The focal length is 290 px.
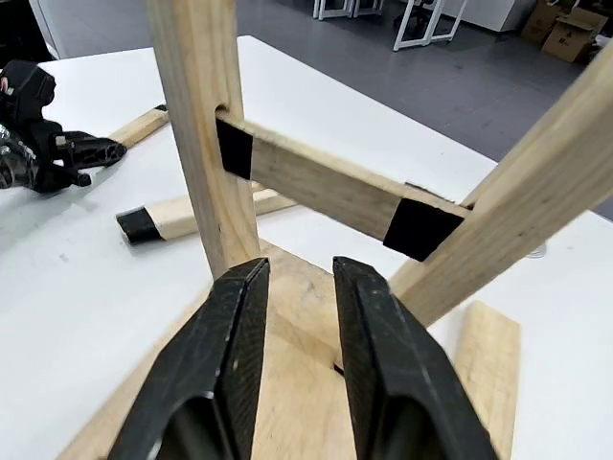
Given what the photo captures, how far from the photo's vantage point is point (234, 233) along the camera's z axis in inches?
6.47

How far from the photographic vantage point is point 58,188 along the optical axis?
29.9 cm

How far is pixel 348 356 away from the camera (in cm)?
7.6

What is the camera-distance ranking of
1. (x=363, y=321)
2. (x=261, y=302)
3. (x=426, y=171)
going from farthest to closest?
(x=426, y=171) > (x=261, y=302) > (x=363, y=321)

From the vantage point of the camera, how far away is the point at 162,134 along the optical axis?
38.9cm

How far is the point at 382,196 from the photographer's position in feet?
0.35

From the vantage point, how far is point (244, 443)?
6.5 cm

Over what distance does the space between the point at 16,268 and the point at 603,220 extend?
1.999 ft

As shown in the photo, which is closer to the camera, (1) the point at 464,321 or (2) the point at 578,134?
(2) the point at 578,134

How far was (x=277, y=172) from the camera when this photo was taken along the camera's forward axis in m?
0.12

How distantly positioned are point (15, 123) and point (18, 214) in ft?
0.28

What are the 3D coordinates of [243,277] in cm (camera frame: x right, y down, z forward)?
(-1.6, 0.8, 7.9)

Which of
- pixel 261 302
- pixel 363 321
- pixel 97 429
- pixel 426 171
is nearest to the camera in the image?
pixel 363 321

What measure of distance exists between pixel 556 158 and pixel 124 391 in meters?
0.24

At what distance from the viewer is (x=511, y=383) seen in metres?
0.21

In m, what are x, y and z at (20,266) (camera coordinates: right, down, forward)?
(-0.239, 0.016, 0.243)

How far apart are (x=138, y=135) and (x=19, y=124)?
129 millimetres

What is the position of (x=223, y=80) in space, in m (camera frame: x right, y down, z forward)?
(-0.031, -0.064, 0.112)

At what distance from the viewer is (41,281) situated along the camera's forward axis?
0.24 meters

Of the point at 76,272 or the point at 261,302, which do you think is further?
the point at 76,272

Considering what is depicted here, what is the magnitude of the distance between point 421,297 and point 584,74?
86mm

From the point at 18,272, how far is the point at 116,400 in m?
0.15

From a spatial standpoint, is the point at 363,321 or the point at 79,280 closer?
the point at 363,321
